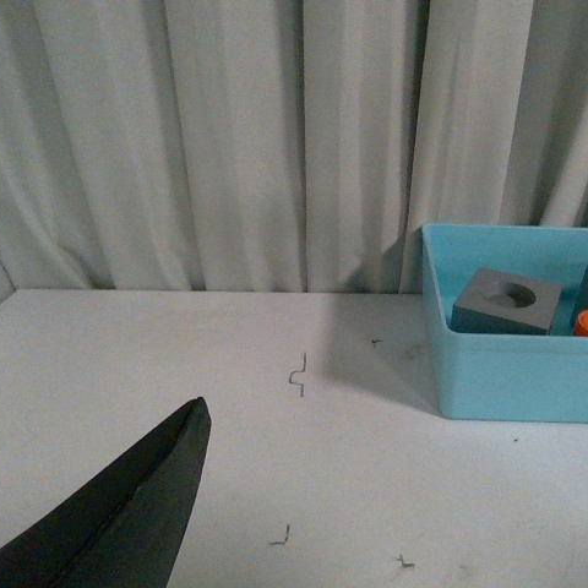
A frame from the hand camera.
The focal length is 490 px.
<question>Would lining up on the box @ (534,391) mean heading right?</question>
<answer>Yes.</answer>
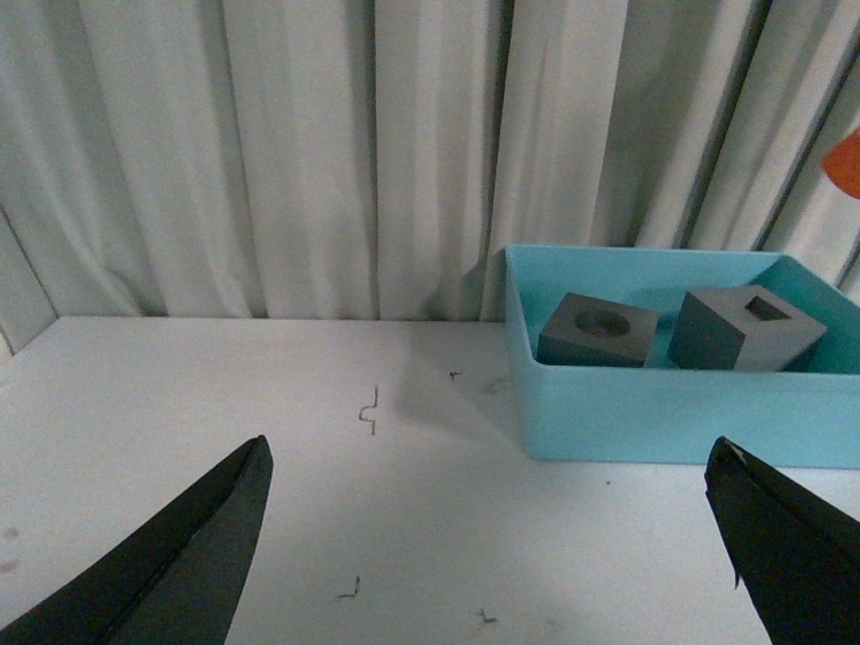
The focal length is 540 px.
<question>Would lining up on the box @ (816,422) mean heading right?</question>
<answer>Yes.</answer>
